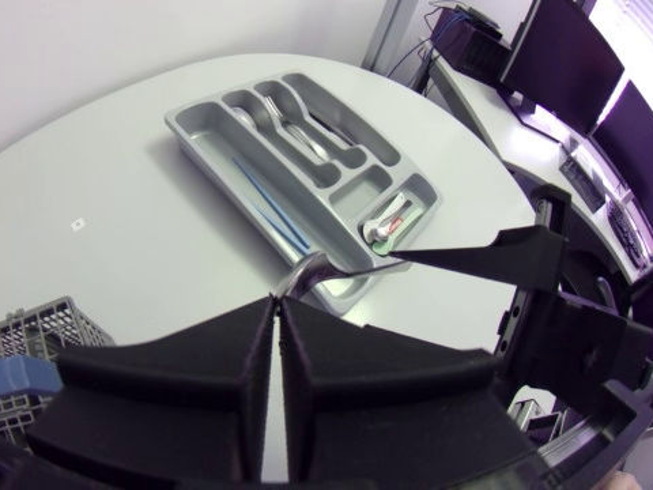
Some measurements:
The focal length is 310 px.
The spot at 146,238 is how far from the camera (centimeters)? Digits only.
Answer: 33.0
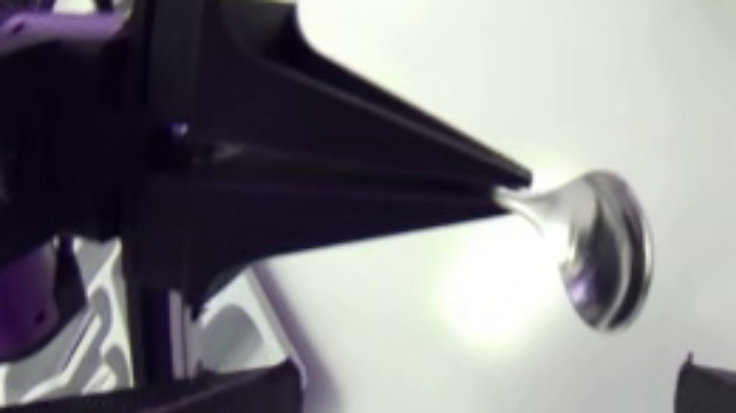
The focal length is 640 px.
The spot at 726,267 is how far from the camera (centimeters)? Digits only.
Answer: 24.8
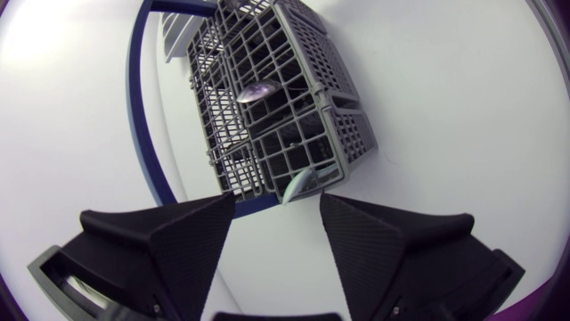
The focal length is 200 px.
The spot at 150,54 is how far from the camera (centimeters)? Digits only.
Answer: 67.1
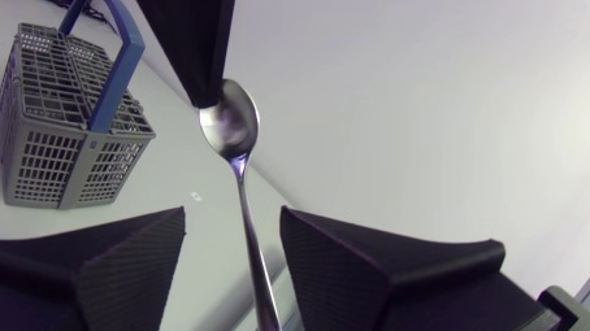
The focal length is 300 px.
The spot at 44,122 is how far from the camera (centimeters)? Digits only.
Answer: 17.2
